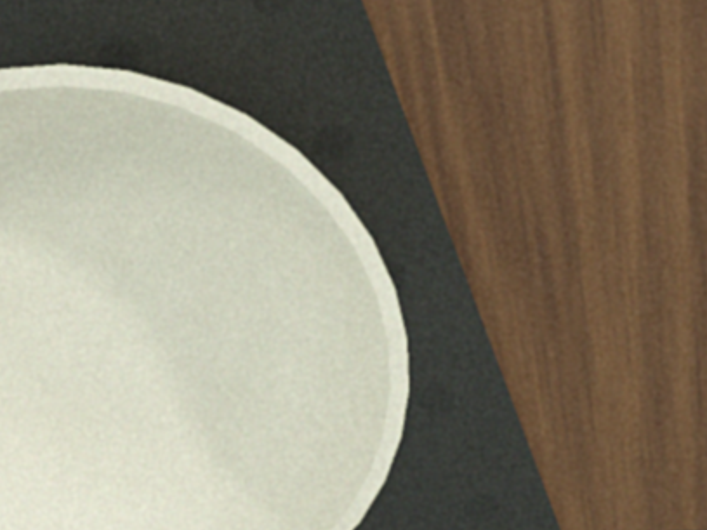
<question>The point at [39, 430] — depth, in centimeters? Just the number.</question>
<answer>19.2</answer>
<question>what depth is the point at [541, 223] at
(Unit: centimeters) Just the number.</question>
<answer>18.8</answer>
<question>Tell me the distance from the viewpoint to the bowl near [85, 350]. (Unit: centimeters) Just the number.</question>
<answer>18.6</answer>
